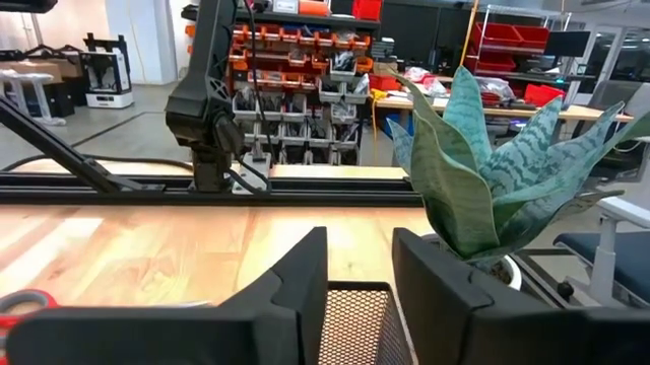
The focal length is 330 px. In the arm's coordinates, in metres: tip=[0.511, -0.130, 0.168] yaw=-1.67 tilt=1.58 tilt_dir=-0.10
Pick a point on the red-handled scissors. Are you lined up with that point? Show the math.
Red-handled scissors: at (30, 295)
Where the gripper would land, going straight down: below the image
Offset right in the image ≈ -0.269 m
Offset up in the image ≈ 0.146 m
Image right, in the arm's axes = (cos(yaw), sin(yaw)) = (cos(-1.67), sin(-1.67)) = (-0.099, -0.995)
Image up, in the arm's axes = (-sin(yaw), cos(yaw)) = (0.995, -0.099)
Move = offset right × image right + offset up × image up = -0.269 × (-0.099, -0.995) + 0.146 × (0.995, -0.099) = (0.172, 0.253) m
Goal = tip + move = (0.511, -0.130) + (0.172, 0.253) = (0.683, 0.123) m
Distance to move = √(0.172² + 0.253²) = 0.306 m
Lined up (within 0.02 m)? 0.306 ≥ 0.02, so no
